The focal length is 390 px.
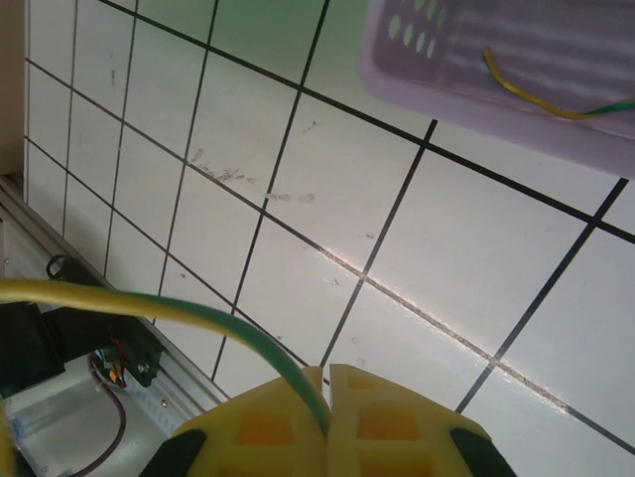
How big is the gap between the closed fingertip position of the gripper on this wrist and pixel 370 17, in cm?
14.4

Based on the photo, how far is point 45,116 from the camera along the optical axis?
19.04 inches

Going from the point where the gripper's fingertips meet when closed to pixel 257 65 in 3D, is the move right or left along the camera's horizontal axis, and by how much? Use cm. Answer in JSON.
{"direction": "left", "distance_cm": 4.7}

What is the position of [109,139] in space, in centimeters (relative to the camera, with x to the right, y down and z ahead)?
(-22.3, -11.0, 41.7)

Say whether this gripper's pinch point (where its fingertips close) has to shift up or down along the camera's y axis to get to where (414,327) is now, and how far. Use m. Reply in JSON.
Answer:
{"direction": "down", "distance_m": 0.023}

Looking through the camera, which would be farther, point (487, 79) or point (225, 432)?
point (487, 79)

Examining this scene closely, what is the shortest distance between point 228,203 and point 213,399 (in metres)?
0.213

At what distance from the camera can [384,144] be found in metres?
0.253

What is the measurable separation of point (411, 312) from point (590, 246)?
111 millimetres

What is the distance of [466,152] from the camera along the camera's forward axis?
22.6 cm

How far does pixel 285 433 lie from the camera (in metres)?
0.065

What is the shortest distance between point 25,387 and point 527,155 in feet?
1.566

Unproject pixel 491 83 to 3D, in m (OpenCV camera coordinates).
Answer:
(0.094, -0.085, 0.210)

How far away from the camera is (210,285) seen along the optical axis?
37.5 cm

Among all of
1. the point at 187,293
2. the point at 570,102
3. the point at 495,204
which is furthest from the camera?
the point at 187,293

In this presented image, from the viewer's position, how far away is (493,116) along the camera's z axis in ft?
0.465

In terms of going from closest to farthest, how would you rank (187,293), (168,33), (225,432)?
(225,432) < (168,33) < (187,293)

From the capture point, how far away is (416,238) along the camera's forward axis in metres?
0.254

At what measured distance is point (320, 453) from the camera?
0.058 m

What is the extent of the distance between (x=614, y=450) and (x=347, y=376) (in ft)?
0.738

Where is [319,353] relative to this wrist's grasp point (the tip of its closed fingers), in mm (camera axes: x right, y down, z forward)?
(0, 55, 225)

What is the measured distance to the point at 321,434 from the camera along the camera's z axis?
0.062 m

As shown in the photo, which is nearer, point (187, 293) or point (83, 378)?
point (187, 293)

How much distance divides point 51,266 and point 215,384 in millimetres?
309

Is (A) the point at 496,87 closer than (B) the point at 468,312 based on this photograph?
Yes

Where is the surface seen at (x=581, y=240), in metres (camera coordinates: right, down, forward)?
(0.139, -0.001, 0.204)

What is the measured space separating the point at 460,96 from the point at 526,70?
0.082 metres
